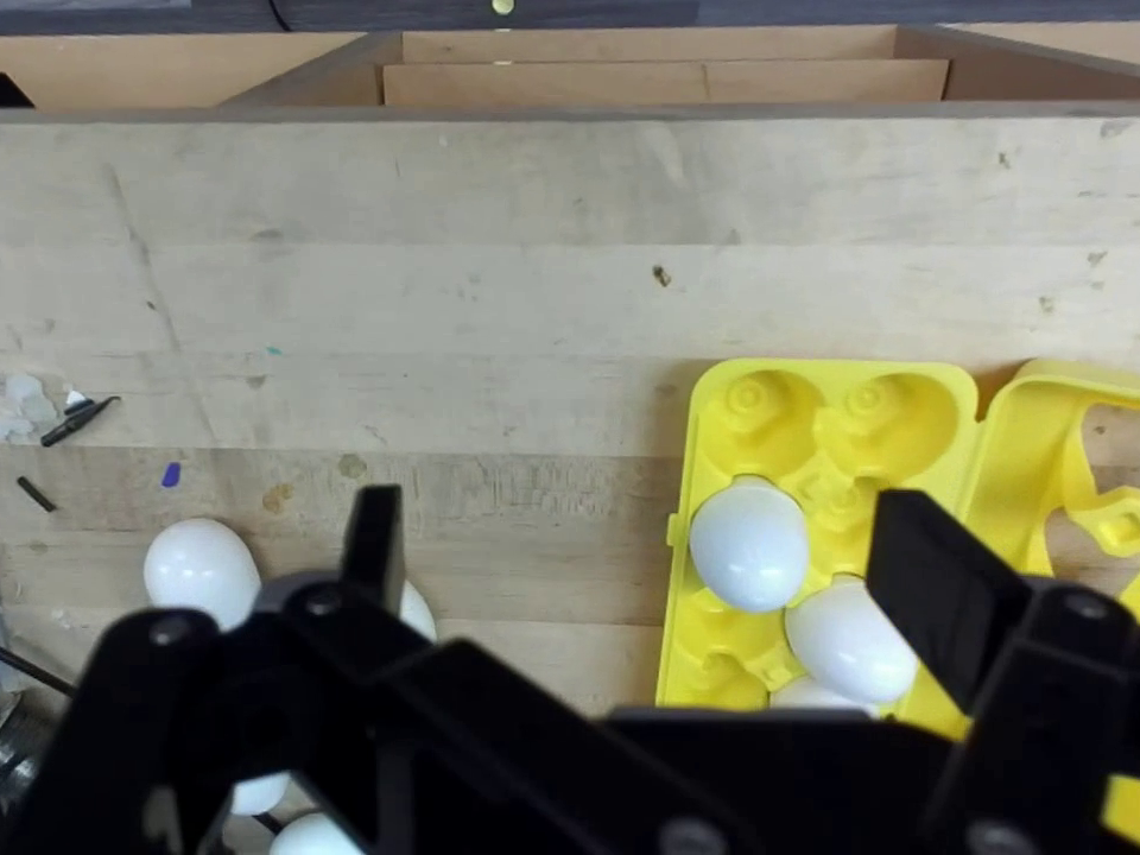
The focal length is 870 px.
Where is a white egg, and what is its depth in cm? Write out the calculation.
Position in the image: (748, 532)
Edge pixels: (707, 500), (797, 590)
Size in the image = sqrt((797 - 707)**2 + (590 - 500)**2) = 127 px
Physical size ~ 4.6 cm
Distance = focal length * physical size / size in the image = 870 * 4.6 / 127 = 31.5 cm
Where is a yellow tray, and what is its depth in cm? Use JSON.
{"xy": [848, 429], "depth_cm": 35.2}
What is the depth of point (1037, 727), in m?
0.09
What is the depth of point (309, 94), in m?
0.66
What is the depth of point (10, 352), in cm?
36.8
